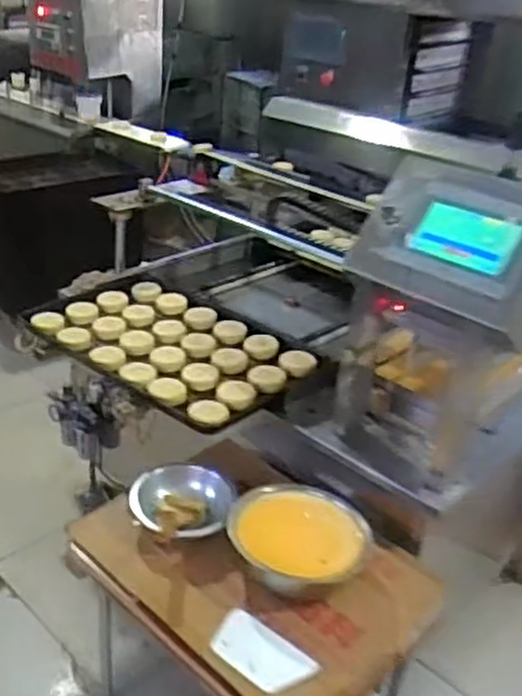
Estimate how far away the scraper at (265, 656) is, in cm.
108.1
